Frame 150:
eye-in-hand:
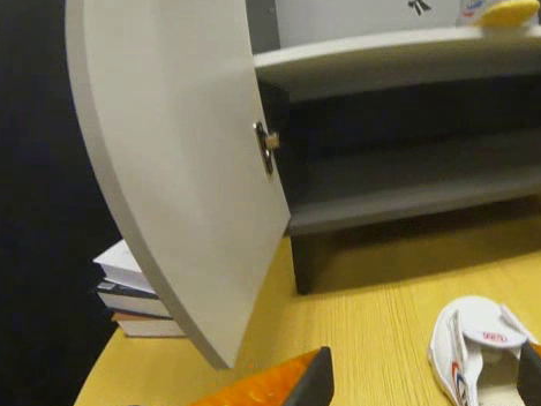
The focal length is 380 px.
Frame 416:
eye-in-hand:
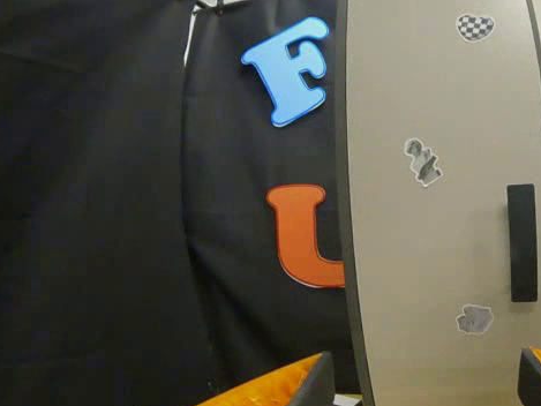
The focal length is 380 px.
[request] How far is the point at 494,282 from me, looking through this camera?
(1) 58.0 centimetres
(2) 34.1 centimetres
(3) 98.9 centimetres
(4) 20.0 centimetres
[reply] (2) 34.1 centimetres
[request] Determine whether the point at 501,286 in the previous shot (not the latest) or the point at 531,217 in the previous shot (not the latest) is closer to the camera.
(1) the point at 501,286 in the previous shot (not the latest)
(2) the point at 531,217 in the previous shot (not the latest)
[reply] (1) the point at 501,286 in the previous shot (not the latest)
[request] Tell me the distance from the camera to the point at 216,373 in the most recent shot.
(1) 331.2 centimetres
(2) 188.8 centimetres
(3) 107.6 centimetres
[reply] (3) 107.6 centimetres
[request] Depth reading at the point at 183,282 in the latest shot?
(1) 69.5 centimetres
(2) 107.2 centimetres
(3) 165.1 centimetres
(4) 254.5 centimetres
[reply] (2) 107.2 centimetres
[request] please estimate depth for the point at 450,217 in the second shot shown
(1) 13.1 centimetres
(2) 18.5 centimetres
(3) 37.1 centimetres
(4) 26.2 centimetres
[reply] (3) 37.1 centimetres
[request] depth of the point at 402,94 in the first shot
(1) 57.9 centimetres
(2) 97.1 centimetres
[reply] (1) 57.9 centimetres
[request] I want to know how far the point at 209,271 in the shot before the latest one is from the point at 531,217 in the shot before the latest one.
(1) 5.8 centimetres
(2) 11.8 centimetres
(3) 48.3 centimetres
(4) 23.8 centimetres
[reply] (3) 48.3 centimetres
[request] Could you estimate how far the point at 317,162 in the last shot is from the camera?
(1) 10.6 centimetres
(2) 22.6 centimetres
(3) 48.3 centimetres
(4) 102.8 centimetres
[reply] (4) 102.8 centimetres
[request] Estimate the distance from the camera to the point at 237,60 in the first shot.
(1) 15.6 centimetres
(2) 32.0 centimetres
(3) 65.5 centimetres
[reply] (2) 32.0 centimetres
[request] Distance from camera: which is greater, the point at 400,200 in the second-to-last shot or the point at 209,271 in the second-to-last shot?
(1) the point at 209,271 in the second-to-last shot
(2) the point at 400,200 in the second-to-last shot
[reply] (2) the point at 400,200 in the second-to-last shot
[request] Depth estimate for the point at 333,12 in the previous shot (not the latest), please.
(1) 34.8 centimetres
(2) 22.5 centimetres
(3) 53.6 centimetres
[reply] (3) 53.6 centimetres
